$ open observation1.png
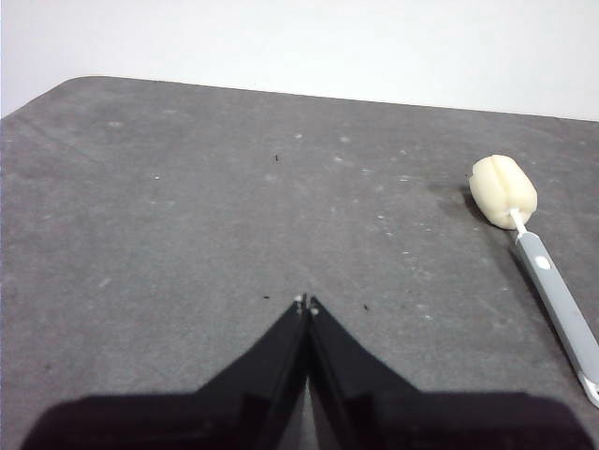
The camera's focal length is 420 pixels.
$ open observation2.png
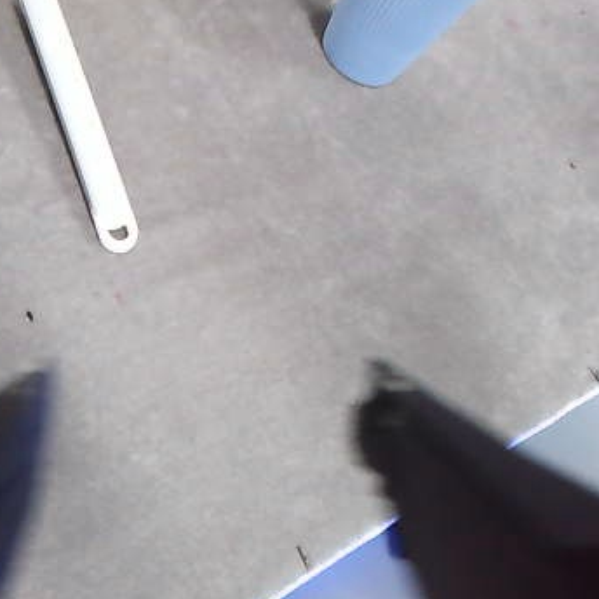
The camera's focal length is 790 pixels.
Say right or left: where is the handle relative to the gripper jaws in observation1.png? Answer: right
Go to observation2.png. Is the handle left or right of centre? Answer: left
